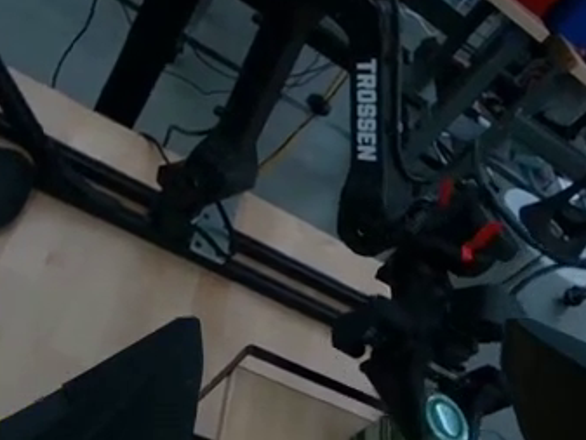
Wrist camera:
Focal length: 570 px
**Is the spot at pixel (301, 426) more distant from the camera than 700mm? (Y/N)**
N

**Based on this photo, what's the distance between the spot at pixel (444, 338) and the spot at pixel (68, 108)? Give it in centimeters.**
60cm

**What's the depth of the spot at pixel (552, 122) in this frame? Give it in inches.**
99in

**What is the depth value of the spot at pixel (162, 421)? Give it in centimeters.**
8cm

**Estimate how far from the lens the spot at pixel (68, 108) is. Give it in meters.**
0.79m

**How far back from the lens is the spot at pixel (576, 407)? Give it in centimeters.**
8cm

